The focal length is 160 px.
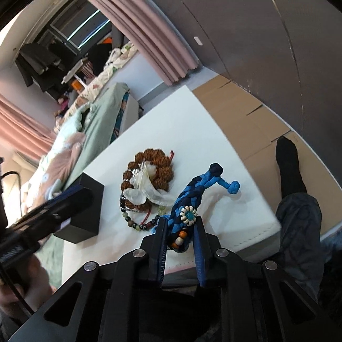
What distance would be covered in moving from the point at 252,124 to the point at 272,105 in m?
0.155

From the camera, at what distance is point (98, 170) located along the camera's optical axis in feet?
1.304

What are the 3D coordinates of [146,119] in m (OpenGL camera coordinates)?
(-0.061, 0.126, -0.379)

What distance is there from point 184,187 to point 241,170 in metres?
0.071

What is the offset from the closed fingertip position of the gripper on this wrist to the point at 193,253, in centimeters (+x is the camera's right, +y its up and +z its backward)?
(1.3, -3.4, -1.1)

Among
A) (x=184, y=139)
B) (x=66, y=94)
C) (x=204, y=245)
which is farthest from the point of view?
(x=66, y=94)

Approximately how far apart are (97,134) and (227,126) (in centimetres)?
68.6

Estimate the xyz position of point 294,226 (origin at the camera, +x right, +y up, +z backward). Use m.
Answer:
(0.260, -0.114, -0.255)

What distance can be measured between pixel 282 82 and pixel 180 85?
1268 millimetres

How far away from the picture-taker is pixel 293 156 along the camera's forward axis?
43.2cm

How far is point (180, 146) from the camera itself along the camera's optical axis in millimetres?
237

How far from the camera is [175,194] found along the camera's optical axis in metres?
0.196

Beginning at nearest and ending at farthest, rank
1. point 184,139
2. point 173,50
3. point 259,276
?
point 259,276 < point 184,139 < point 173,50

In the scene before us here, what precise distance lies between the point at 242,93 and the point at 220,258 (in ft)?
3.582

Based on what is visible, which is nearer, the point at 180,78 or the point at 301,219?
the point at 301,219

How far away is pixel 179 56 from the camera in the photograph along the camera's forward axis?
53.45 inches

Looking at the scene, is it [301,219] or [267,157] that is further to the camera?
[267,157]

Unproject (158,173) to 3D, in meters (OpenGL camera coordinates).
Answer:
(-0.016, -0.003, -0.210)

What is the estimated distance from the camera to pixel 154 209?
0.205 m

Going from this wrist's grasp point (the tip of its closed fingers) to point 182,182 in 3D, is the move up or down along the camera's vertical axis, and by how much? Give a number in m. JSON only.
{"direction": "up", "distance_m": 0.030}

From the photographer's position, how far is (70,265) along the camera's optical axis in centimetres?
26.4

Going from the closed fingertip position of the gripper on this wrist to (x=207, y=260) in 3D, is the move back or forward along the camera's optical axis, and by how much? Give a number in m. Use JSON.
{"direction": "back", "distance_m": 0.057}

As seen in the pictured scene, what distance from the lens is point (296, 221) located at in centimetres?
25.8

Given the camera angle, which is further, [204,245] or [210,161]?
[210,161]

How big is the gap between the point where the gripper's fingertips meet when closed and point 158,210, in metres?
0.077

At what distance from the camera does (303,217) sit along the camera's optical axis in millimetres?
253

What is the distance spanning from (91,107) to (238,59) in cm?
107.4
